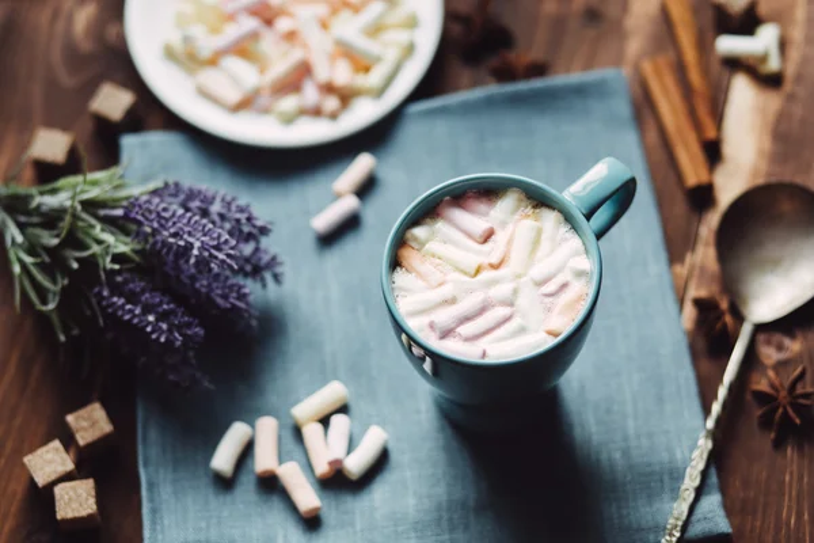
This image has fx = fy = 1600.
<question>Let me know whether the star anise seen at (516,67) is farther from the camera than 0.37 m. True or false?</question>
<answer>true</answer>
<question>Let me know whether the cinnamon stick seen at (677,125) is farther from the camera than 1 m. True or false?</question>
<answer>false</answer>
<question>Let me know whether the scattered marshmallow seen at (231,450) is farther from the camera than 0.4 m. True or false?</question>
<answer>true</answer>
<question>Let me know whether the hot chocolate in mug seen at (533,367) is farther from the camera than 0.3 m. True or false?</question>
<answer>true</answer>
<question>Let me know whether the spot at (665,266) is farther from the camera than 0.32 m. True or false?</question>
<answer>true</answer>
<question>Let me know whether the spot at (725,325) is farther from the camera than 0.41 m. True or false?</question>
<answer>true</answer>
